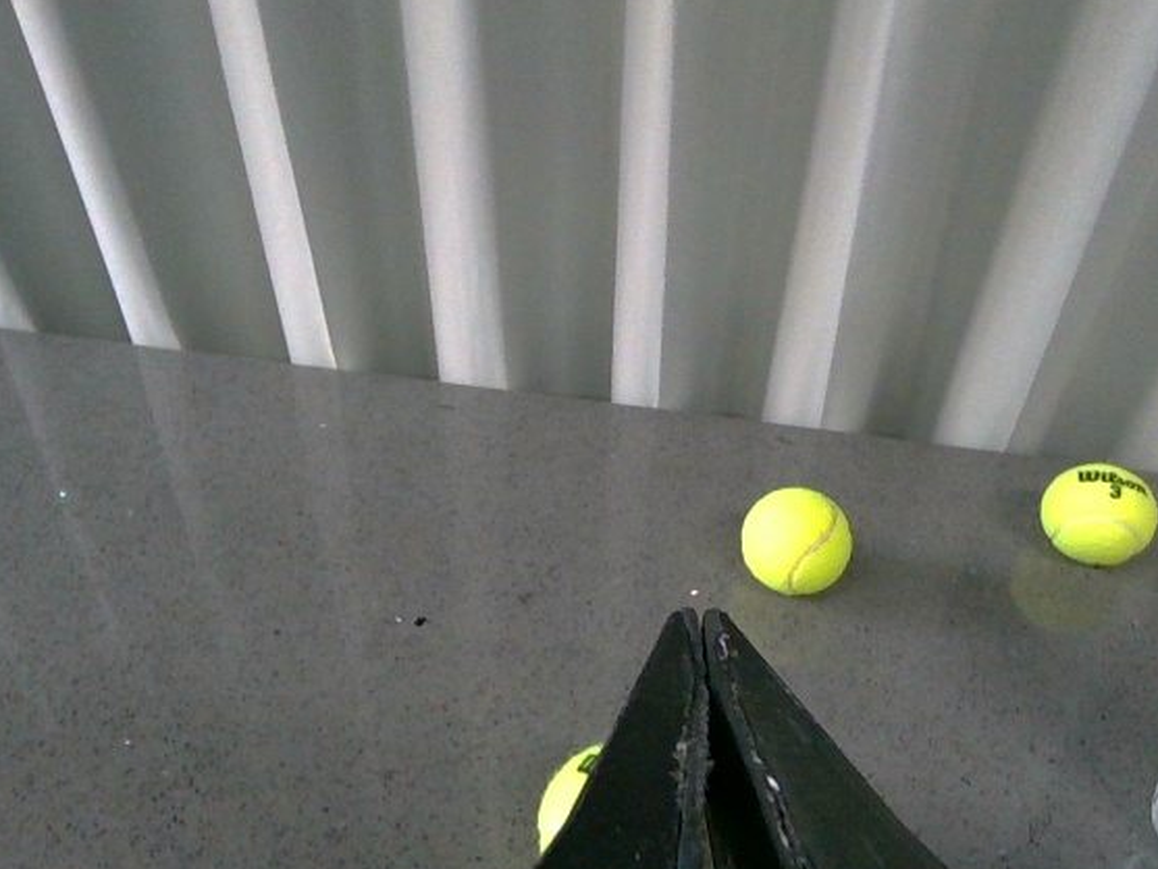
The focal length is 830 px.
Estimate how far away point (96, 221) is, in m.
0.71
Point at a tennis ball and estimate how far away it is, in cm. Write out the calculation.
Pixel: (793, 531)
Edge pixels: (741, 540), (851, 540)
Apparent size = 851 − 741 = 110 px
Real size ≈ 6.6 cm
Depth = focal length × real size / apparent size = 830 × 6.6 / 110 = 49.8 cm
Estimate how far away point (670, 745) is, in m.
0.07
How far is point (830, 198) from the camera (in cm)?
58.9
